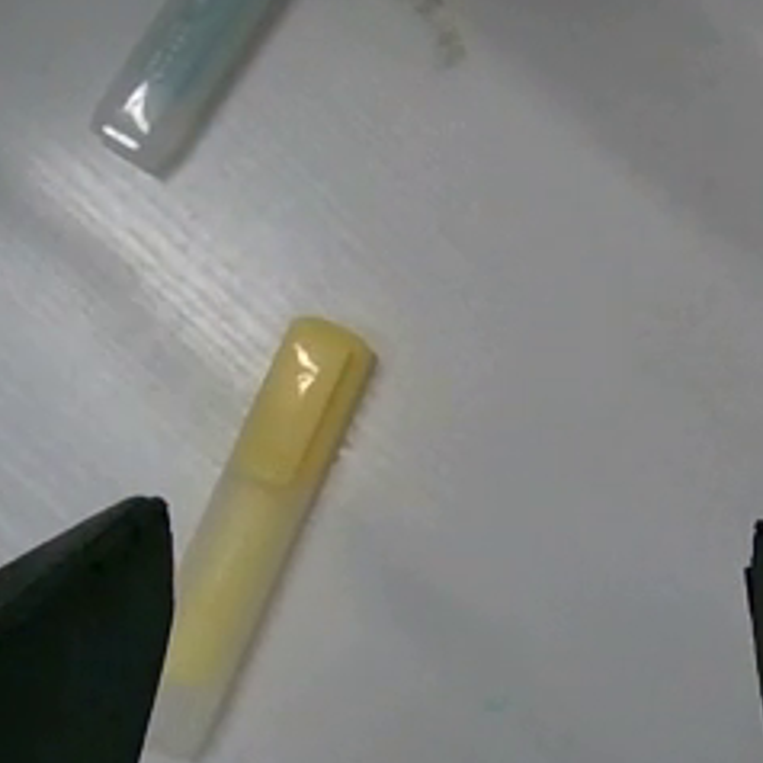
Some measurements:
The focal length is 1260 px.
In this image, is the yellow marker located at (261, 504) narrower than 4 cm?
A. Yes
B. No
A. Yes
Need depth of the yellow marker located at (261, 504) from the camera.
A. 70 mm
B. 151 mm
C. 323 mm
C. 323 mm
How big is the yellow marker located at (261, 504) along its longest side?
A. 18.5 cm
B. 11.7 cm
B. 11.7 cm
